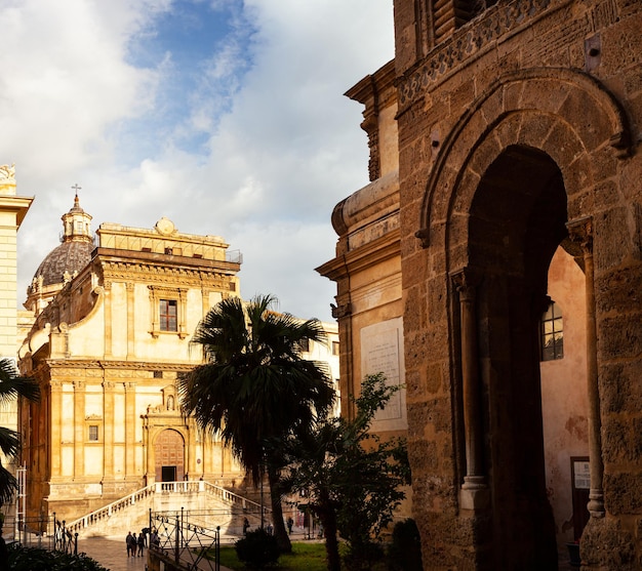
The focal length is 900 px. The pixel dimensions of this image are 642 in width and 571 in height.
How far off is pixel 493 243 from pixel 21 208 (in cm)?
2655

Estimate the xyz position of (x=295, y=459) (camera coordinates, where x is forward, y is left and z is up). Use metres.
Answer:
(14.47, 0.40, -2.80)

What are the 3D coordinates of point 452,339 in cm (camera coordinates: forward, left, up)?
(1052, -154, -63)

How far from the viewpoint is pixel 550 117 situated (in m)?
9.31

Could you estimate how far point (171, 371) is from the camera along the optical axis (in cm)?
4672

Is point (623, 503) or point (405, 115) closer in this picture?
point (623, 503)

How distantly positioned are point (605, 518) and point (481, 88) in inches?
195

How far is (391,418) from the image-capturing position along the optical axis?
15844mm

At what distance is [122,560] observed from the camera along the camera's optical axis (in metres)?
30.1

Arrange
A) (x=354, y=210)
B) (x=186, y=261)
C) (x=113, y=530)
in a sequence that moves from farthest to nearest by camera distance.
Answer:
(x=186, y=261), (x=113, y=530), (x=354, y=210)

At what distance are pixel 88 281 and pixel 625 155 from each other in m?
44.0

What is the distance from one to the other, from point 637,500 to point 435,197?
4680 millimetres

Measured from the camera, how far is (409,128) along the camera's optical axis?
1171 cm

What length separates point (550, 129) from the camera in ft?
30.6

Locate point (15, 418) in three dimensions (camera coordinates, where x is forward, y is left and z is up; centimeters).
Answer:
(3158, 1069, -467)

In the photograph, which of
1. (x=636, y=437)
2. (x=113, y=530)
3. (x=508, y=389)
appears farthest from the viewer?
(x=113, y=530)

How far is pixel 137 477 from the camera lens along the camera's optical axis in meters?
44.6

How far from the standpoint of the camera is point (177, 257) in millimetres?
47312

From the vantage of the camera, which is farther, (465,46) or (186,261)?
(186,261)

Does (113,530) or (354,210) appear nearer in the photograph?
(354,210)

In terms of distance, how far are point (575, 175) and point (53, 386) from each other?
38.6 meters

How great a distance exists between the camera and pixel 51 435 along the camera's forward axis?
43.2 m

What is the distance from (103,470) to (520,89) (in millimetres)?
38212
